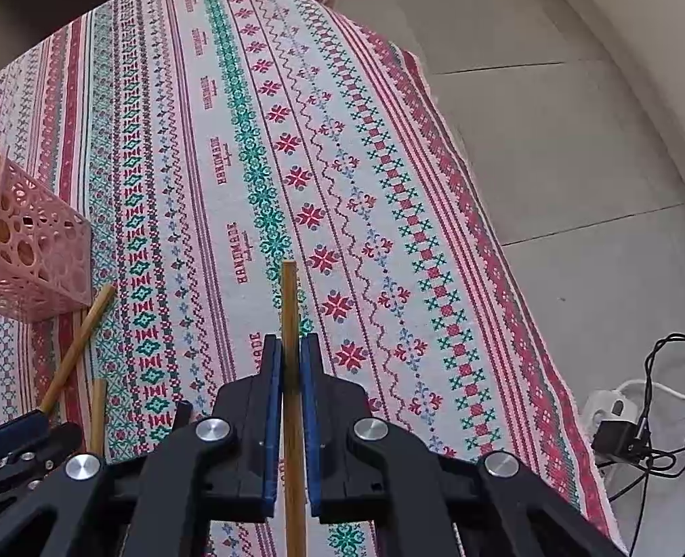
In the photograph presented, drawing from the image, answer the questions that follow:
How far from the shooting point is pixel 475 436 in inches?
8.04

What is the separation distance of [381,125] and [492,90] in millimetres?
427

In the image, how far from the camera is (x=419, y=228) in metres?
0.243

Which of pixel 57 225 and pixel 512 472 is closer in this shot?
pixel 512 472

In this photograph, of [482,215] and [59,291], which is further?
[482,215]

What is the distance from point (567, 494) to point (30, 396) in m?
0.358

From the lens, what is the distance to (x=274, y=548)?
19.6 cm

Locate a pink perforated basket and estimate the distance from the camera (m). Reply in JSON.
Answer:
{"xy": [26, 261], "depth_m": 0.191}

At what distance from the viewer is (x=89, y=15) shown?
342mm

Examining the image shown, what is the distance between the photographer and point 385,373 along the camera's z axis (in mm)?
221

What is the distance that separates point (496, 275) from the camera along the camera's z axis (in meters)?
0.237

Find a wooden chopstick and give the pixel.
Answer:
(289, 315)

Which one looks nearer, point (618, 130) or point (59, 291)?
point (59, 291)

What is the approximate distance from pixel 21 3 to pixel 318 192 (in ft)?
3.102

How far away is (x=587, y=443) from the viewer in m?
0.214

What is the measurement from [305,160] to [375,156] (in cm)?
4.6

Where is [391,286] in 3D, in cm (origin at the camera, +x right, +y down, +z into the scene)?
(2.8, 0.5, 23.4)

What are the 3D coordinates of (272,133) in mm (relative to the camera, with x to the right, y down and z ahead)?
(-47, -100, 274)

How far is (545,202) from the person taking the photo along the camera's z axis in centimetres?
52.1
